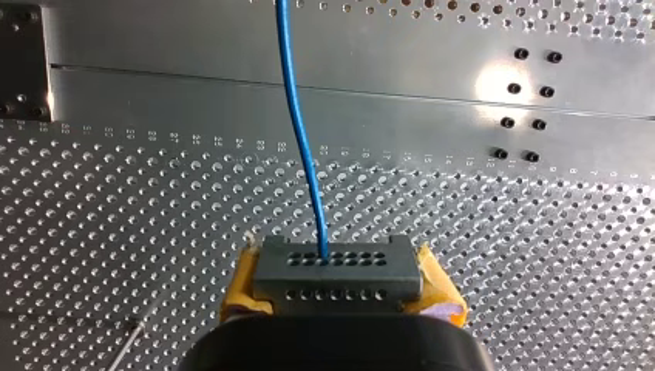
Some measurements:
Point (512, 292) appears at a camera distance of 0.488 m.
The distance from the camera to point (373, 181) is 0.448 m.
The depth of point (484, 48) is 0.412 m.
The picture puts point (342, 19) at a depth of 0.404 m.
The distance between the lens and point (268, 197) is 0.452 m.
